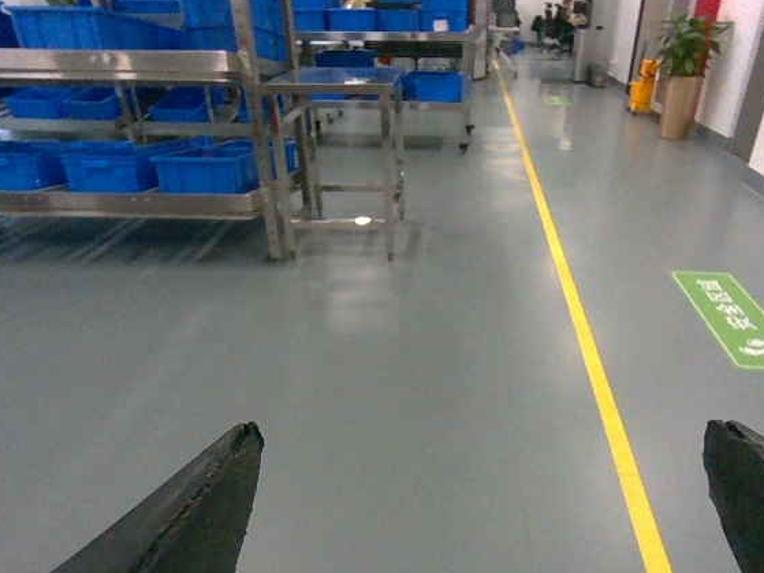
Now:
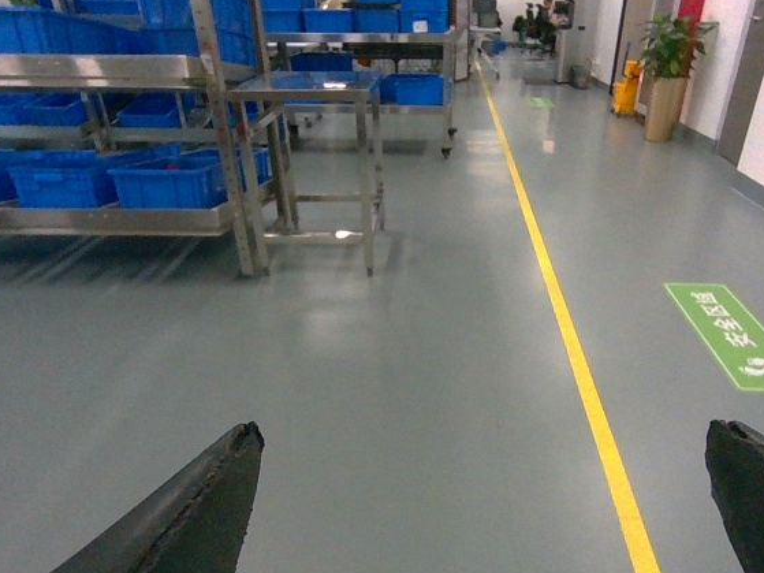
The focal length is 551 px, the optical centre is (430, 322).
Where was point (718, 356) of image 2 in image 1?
[719, 337]
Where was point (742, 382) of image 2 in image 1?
[741, 361]
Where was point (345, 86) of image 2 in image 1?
[368, 82]
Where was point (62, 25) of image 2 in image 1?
[112, 23]
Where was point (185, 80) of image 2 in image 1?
[224, 73]
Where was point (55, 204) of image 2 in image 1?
[101, 189]
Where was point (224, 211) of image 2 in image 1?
[256, 197]
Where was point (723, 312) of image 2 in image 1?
[727, 298]
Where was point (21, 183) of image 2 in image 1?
[71, 169]
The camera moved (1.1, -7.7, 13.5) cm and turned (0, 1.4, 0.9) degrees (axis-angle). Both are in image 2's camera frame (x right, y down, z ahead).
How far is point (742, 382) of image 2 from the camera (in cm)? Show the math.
Match in image 1: (741, 361)
Lens distortion: small
Corrected for the turn = (741, 361) rotated by (0, -1.4, -0.9) degrees = (724, 356)
Parallax in y = 356 − 382 = -26 px
Pixels from centre = 356 − 322 = 34 px
Depth = (focal length × move down − pixels from centre × move ahead) ÷ parallax = (551 × (-7.7) − 34 × 13.5) ÷ (-26) = (-4242.7 − 459) ÷ (-26) = -4701.7 ÷ (-26) = 180.8 cm
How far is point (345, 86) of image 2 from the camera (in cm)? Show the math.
Match in image 1: (368, 82)
Lens distortion: small
Corrected for the turn = (368, 82) rotated by (0, -1.4, -0.9) degrees = (351, 82)
Parallax in x = 351 − 345 = 6 px, too small to triangulate
Depth by eye ≈ 211.7 cm
